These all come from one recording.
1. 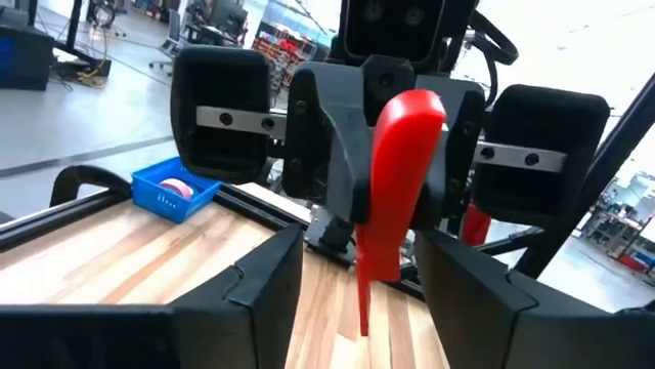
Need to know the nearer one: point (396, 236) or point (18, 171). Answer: That would be point (396, 236).
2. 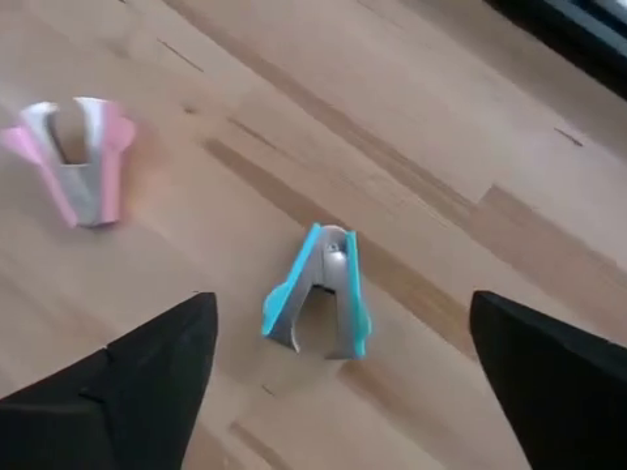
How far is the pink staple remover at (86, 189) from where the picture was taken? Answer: Its depth is about 19.0 cm.
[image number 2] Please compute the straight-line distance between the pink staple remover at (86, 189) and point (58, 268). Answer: My estimate is 4.4 cm.
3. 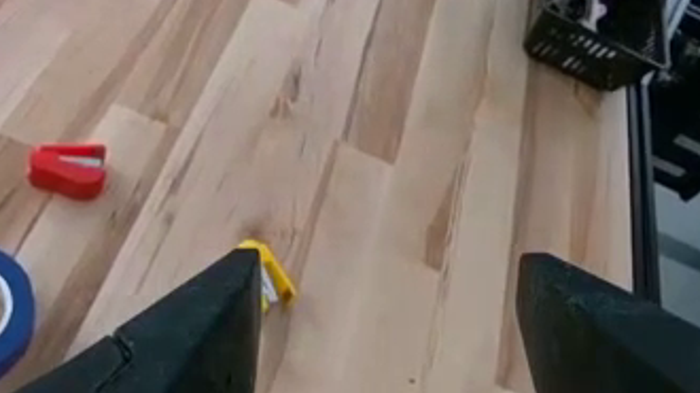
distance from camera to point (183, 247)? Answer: 37.3 cm from the camera.
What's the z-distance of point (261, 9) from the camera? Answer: Close to 49.0 cm.
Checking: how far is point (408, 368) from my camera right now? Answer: Depth: 38.5 cm.
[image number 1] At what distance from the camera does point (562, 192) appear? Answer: Looks like 15.5 cm.
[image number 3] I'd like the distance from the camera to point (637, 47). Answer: It's roughly 56.8 cm from the lens.
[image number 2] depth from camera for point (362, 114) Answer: Somewhere near 21.3 cm.
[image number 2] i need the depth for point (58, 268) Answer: About 20.2 cm from the camera.
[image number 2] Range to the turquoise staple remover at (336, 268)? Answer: Close to 18.1 cm.
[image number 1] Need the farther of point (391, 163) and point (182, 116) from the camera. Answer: The more distant is point (182, 116).
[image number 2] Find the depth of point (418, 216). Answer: About 20.9 cm from the camera.
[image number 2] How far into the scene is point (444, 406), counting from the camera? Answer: Depth: 20.0 cm.
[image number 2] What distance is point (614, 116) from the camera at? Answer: The camera is 21.5 cm from point (614, 116).
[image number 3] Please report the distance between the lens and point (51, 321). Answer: Estimated at 32.8 cm.
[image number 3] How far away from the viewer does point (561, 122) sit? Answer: It's 54.5 cm away.
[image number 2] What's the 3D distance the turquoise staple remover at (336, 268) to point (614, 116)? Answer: About 16.5 cm, straight-line.
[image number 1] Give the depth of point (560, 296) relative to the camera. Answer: 6.3 cm or so.
